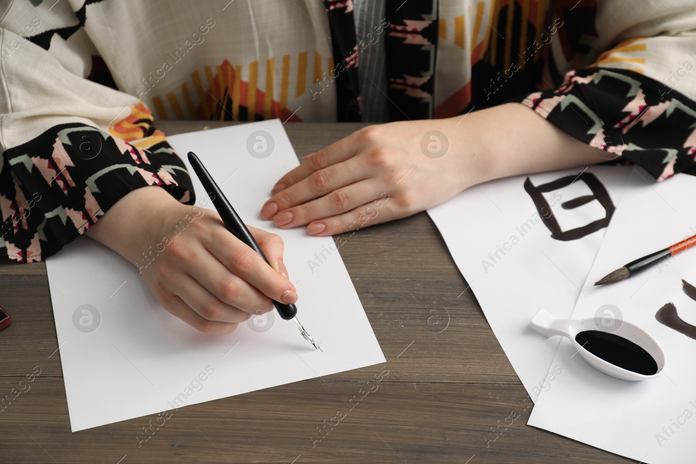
(1) I need the length of the fountain pen.
A. 7.5 cm B. 15.6 cm
Solution: B.
(2) Ignore everything else; how wide is the blank sheet of paper at x=177, y=351?
A. 20.4 cm B. 33.7 cm C. 12.4 cm
Solution: A.
(3) What does the fountain pen measure across? Give it in centimeters.
Solution: 1.0 cm.
(4) Depth estimate for the blank sheet of paper at x=177, y=351, please.
A. 29.9 cm B. 43.5 cm
Solution: B.
